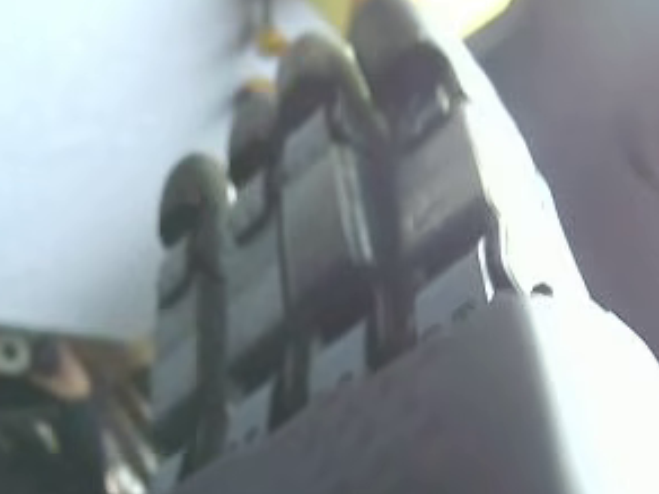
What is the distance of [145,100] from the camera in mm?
494

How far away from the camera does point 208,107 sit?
56.4 cm

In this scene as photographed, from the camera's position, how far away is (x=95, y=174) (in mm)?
525

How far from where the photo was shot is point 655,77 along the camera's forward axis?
2.102ft

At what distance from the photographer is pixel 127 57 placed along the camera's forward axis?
441 millimetres

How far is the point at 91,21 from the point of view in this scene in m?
0.395
